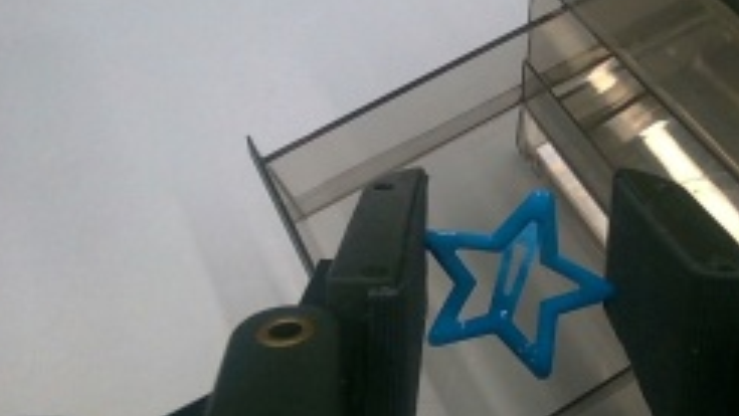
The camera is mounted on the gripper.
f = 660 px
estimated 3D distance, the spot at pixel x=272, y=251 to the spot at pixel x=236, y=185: 1.1 inches.
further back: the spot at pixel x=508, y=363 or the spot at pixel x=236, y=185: The spot at pixel x=236, y=185.
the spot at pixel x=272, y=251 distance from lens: 8.0 inches.
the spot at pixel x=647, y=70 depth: 4.8 inches.
